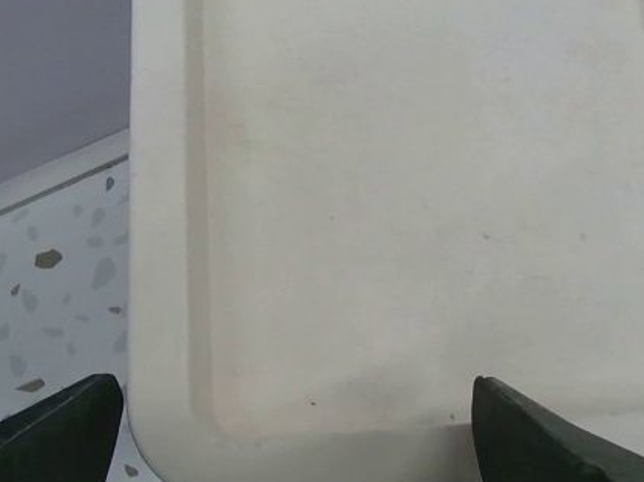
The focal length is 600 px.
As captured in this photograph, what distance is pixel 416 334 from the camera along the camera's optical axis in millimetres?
176

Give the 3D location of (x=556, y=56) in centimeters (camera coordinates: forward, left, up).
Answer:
(21.7, -8.3, 6.5)

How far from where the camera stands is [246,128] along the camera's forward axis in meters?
0.194

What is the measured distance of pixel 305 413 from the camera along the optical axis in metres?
0.163

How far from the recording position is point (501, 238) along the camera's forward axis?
0.625ft

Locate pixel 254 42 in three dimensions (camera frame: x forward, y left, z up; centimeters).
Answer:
(20.5, 2.3, 6.6)

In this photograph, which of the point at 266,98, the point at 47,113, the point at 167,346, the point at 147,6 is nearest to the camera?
the point at 167,346

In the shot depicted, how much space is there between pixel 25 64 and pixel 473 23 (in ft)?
0.971

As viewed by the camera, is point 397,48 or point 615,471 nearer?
point 615,471

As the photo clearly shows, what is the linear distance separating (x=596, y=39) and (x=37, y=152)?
39.1cm

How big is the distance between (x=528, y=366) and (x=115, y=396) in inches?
4.59

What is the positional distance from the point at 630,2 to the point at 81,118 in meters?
0.365

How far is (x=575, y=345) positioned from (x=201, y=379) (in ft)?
0.367

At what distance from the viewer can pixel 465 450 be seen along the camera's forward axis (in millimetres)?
143

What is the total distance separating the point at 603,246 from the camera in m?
0.193

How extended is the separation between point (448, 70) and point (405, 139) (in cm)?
3.2

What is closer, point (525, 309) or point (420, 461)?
point (420, 461)

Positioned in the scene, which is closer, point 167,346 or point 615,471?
point 615,471

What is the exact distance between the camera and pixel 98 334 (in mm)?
412

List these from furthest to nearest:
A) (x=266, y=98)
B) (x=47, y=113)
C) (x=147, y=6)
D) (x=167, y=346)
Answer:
(x=47, y=113)
(x=266, y=98)
(x=147, y=6)
(x=167, y=346)

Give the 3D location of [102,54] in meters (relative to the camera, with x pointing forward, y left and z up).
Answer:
(0.411, 0.146, 0.123)

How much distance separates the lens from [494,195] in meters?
0.196

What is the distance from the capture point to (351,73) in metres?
0.206
